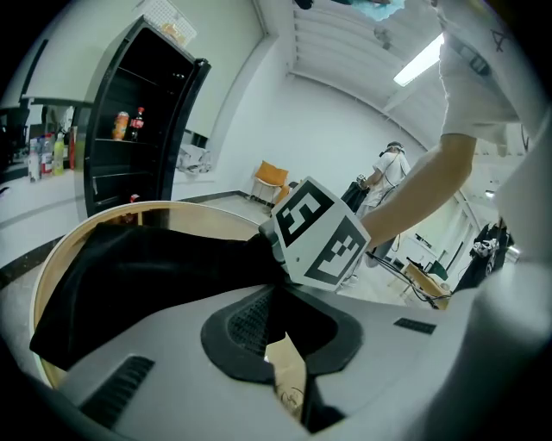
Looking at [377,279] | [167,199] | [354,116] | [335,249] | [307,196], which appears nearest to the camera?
[335,249]

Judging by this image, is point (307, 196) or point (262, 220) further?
point (262, 220)

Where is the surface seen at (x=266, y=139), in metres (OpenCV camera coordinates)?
(-0.199, -1.454, 2.146)

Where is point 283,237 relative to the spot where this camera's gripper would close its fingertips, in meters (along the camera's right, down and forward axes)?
(-0.002, -0.037, 0.003)

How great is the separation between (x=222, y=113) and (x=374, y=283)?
281.3 cm

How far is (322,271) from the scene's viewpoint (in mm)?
91

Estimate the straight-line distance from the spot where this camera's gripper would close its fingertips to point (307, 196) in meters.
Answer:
0.076

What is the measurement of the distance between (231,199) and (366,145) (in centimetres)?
265.6

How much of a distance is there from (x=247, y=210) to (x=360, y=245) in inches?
73.96

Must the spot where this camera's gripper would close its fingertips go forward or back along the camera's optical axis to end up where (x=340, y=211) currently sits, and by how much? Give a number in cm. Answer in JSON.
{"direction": "back", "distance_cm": 2.6}

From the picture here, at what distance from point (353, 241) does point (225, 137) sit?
1704mm

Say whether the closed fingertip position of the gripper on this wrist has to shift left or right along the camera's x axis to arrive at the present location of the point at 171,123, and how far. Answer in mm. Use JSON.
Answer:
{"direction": "left", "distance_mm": 474}

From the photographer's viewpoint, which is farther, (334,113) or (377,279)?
(334,113)

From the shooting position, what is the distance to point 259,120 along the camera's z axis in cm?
178.6

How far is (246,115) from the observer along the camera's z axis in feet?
4.733

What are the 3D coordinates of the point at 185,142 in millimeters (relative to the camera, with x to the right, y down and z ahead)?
(-1147, -964, 1304)

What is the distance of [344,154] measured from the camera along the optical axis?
6.849ft

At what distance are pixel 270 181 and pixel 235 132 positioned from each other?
0.949 m

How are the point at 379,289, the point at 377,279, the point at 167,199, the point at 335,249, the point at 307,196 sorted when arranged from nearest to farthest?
the point at 335,249 → the point at 307,196 → the point at 167,199 → the point at 379,289 → the point at 377,279

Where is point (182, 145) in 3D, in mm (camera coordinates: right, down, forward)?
(-932, -729, 1016)

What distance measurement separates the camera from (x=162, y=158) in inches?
17.67

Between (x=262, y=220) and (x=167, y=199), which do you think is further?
(x=262, y=220)

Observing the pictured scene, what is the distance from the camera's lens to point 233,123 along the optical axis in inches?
51.63

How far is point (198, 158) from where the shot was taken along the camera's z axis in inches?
44.23

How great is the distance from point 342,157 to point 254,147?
5.267 ft

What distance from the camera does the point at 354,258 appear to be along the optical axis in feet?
0.346

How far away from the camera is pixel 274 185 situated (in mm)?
2146
